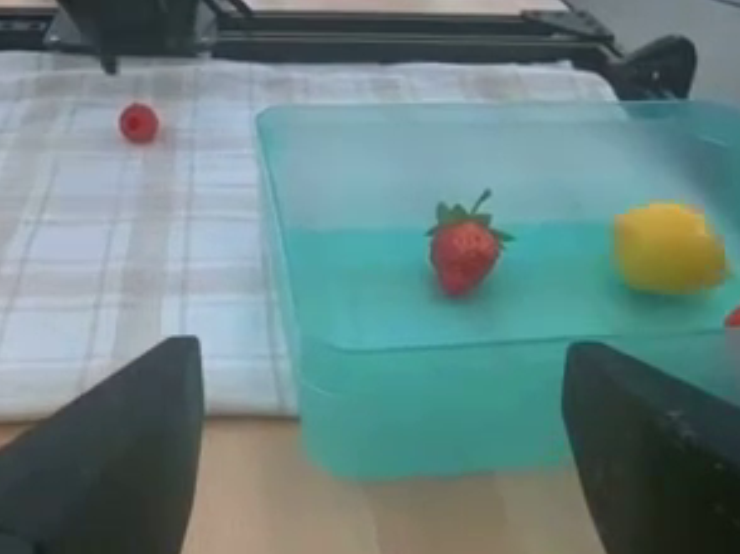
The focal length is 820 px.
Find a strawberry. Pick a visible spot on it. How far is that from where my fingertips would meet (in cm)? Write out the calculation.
Where the fingertips would meet: at (377, 399), depth ≈ 10.9 cm
Strawberry: at (466, 243), depth ≈ 38.0 cm
Forward = object depth − fingertip depth = 38.0 − 10.9 = 27.1 cm
Right of the fingertips ≈ 6.8 cm
Down from the fingertips ≈ -2.6 cm
Straight-line distance = √(forward² + right² + down²) = √(27.1² + 6.8² + (-2.6)²) = 28.1 cm
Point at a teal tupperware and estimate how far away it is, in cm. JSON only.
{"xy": [429, 373], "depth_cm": 26.2}
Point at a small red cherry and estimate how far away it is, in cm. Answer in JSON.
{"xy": [137, 124], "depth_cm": 50.6}
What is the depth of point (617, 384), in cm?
9.1
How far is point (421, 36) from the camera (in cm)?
65.2
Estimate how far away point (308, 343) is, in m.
0.265
